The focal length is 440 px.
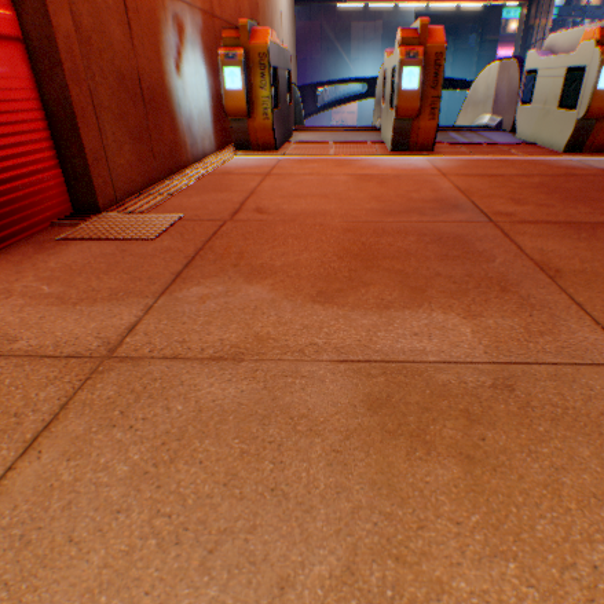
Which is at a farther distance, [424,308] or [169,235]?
[169,235]

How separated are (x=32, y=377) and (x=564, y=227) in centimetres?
254

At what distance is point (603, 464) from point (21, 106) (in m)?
2.88

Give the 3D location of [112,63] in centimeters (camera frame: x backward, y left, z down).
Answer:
(-298, 117, -146)

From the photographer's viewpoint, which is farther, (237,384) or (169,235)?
(169,235)

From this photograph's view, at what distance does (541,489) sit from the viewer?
798 millimetres

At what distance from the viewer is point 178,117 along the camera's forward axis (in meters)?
4.08

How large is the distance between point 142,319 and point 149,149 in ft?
7.76

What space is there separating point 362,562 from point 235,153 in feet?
16.4

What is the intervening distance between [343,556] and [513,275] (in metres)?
1.45

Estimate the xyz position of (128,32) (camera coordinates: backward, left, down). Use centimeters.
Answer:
(-321, 114, -178)

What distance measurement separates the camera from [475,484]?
32.2 inches

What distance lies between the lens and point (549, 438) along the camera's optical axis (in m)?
0.92

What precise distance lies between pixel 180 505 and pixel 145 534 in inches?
3.0

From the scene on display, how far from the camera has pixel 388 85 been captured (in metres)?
5.51

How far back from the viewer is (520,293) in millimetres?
1619

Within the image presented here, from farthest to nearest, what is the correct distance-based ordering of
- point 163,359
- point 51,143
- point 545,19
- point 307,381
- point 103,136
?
1. point 545,19
2. point 103,136
3. point 51,143
4. point 163,359
5. point 307,381

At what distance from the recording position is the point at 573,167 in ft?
13.7

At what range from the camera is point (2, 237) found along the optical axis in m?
2.24

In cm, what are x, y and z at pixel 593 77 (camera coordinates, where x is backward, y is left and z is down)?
(-439, -289, -219)

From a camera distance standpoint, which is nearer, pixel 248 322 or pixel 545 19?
pixel 248 322

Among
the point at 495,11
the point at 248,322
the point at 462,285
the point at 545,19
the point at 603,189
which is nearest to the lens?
the point at 248,322

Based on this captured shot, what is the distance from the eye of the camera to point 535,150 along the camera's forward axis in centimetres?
518
